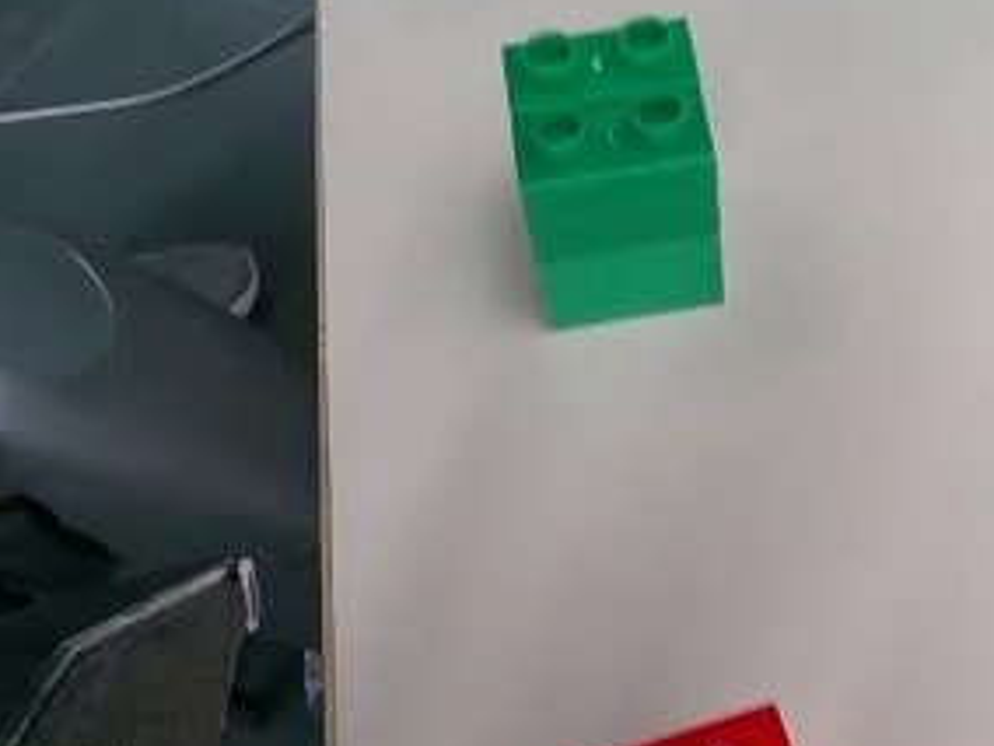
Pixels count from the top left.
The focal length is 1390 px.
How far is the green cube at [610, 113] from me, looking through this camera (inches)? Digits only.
8.4

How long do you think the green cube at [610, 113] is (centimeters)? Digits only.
4.6

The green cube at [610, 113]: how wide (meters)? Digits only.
0.029

